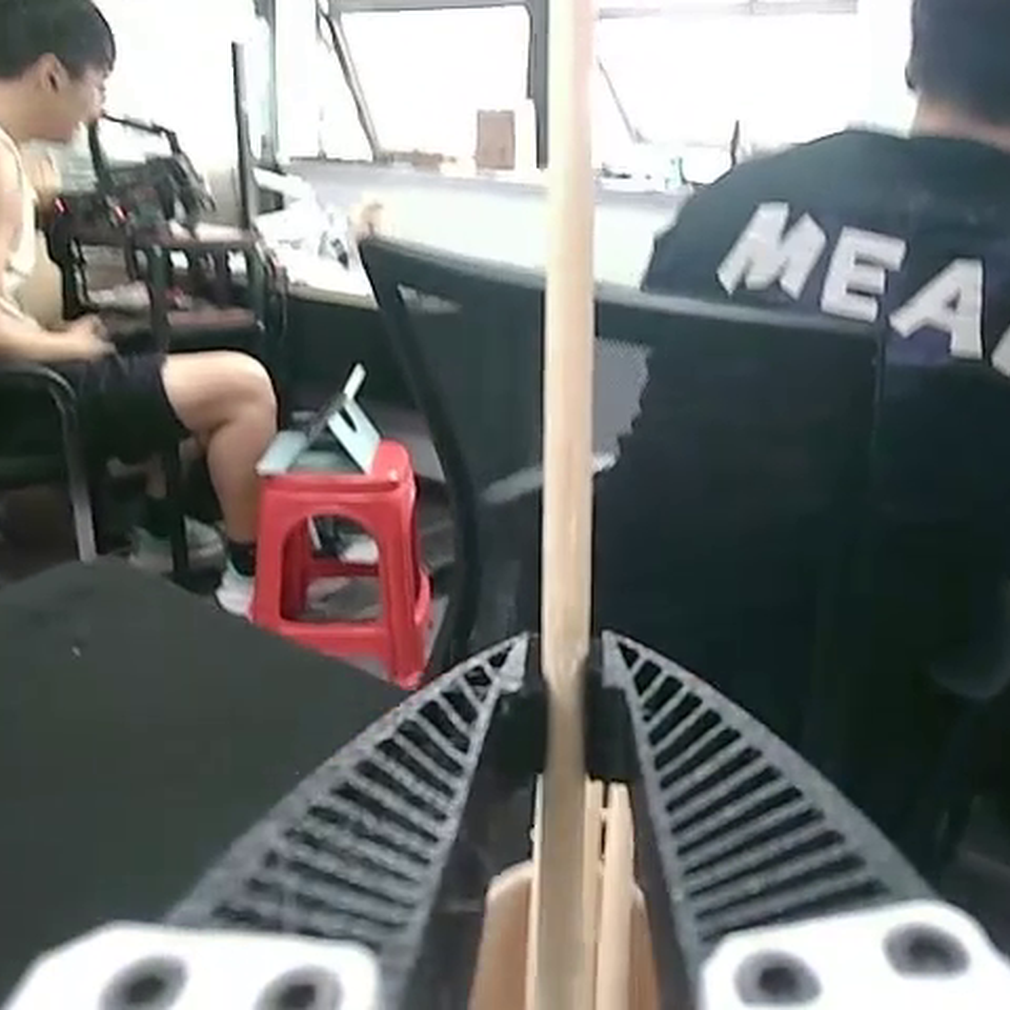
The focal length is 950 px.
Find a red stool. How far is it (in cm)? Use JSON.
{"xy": [375, 499], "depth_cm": 154.7}
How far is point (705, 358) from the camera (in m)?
0.57
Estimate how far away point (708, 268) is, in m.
0.76
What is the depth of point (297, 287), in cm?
197.4
